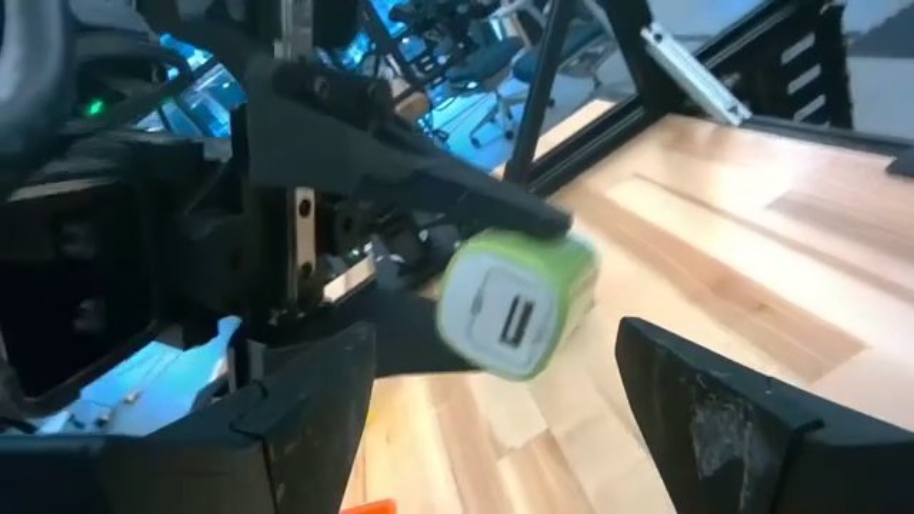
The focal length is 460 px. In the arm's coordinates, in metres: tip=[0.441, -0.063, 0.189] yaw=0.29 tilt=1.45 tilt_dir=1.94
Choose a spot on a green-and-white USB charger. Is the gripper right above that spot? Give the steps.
Green-and-white USB charger: pixel (516, 300)
Going straight down, the gripper lands at: (502, 342)
Error right in the image: about 0.009 m
Error up in the image: about -0.005 m (measured in the arm's xy plane; from this camera angle, the point appears above the landing spot)
Image right, in the arm's axes = (cos(yaw), sin(yaw)) = (cos(0.29), sin(0.29)) = (0.958, 0.286)
Image up, in the arm's axes = (-sin(yaw), cos(yaw)) = (-0.286, 0.958)
Move = error right * image right + error up * image up = 0.009 * (0.958, 0.286) + (-0.005) * (-0.286, 0.958) = (0.010, -0.002) m
New position = tip + move = (0.441, -0.063) + (0.010, -0.002) = (0.451, -0.065) m
Distance to move = sqrt(0.010^2 + (-0.002)^2) = 0.010 m
Lined up (within 0.02 m)? 0.010 < 0.02, so yes
